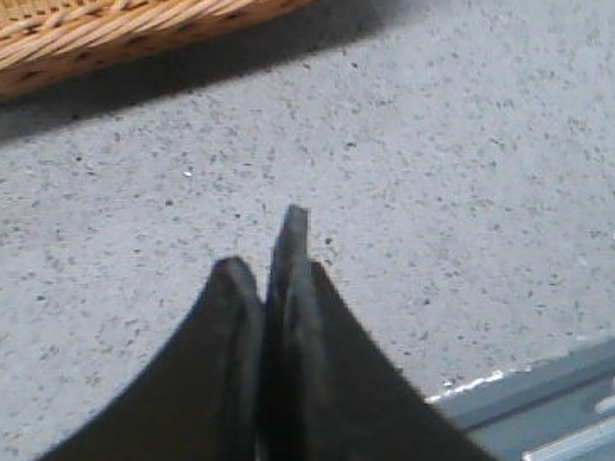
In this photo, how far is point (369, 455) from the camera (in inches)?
2.79

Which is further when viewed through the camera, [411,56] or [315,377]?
[411,56]

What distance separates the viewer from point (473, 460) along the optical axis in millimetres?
74

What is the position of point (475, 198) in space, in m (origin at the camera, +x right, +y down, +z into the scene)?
(0.062, -0.012, 0.312)

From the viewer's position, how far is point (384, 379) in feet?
0.290

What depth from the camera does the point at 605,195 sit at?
313 mm

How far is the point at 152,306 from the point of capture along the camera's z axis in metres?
0.291

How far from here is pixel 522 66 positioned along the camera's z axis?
0.337 meters

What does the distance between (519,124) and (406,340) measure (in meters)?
0.100

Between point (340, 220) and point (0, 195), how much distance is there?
0.417 feet

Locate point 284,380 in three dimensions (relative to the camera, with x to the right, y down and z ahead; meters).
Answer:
(-0.003, 0.017, 0.098)

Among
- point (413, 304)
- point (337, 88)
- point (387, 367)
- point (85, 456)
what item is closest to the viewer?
point (85, 456)

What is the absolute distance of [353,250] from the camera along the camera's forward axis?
11.88 inches

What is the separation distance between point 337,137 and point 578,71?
0.104 meters

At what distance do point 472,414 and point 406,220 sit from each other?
0.069 m

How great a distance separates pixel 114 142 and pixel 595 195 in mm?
183

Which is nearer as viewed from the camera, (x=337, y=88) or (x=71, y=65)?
(x=71, y=65)

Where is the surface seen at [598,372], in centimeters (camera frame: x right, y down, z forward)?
(10.4, 5.0, 31.1)

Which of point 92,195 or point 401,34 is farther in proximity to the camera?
point 401,34

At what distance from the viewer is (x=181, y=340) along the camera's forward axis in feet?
0.320

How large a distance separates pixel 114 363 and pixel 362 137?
4.88 inches

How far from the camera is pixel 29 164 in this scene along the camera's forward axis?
313 millimetres

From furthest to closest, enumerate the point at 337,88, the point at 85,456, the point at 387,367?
the point at 337,88 → the point at 387,367 → the point at 85,456
